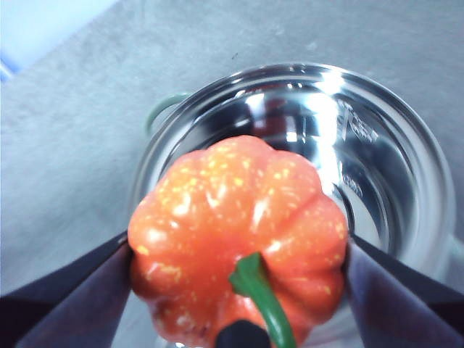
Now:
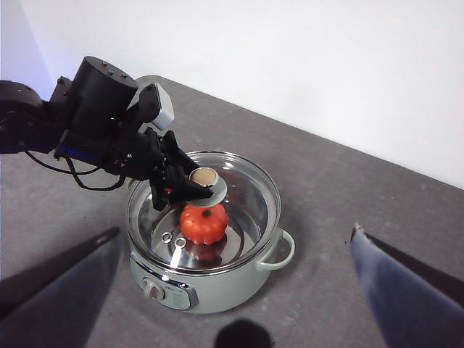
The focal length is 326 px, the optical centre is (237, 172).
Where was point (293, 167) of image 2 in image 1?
[454, 72]
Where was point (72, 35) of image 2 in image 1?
out of view
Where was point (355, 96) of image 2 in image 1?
out of view
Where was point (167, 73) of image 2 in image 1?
out of view
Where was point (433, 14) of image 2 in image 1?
out of view
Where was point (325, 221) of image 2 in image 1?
out of view
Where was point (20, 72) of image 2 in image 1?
out of view
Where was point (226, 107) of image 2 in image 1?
out of view
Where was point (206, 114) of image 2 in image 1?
out of view
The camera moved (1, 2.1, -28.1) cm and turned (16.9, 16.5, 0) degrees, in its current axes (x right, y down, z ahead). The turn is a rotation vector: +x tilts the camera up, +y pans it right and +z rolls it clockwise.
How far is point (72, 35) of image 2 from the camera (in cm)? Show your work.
In image 1: out of view, so can't triangulate
Estimated depth ≈ 121.7 cm
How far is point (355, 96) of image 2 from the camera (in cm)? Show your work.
In image 1: out of view, so can't triangulate
Estimated depth ≈ 76.9 cm
